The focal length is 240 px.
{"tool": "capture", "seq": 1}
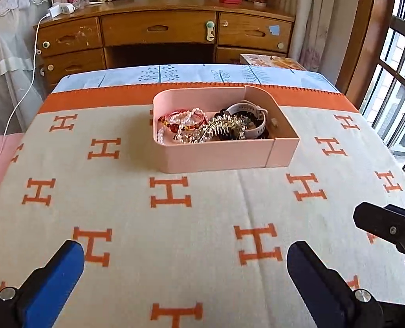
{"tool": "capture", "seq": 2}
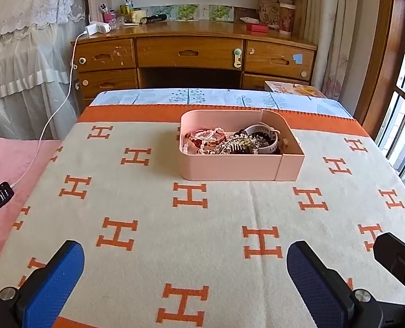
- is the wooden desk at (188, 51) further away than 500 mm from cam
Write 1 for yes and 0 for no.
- 1
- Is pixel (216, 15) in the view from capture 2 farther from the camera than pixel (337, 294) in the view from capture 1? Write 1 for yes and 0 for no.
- 1
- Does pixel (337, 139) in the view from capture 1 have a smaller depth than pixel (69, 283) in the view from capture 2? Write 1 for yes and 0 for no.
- 0
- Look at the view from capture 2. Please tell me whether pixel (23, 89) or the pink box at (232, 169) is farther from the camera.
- Pixel (23, 89).
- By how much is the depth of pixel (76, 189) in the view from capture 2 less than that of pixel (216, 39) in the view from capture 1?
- 623 mm.
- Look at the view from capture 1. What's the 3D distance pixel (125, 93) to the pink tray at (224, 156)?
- 250 mm.
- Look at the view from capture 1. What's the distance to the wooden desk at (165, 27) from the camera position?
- 892 mm.
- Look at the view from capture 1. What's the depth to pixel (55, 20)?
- 781 mm.
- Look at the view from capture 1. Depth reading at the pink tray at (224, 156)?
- 285 mm.
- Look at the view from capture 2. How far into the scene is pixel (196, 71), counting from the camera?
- 1157 mm.
